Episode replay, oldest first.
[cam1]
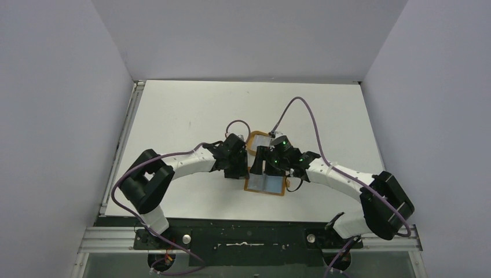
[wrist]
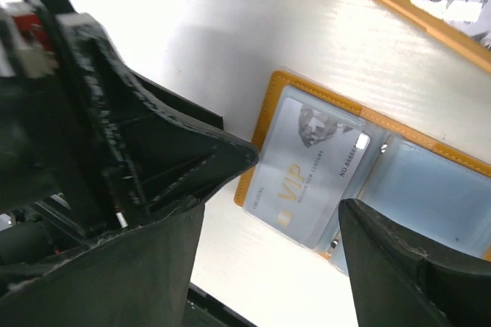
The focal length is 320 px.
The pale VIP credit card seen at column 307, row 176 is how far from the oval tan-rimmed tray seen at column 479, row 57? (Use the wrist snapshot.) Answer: 0.103m
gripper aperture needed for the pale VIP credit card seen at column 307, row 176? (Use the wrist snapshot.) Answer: 0.057m
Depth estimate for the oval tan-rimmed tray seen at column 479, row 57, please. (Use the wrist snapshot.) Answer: 0.136m
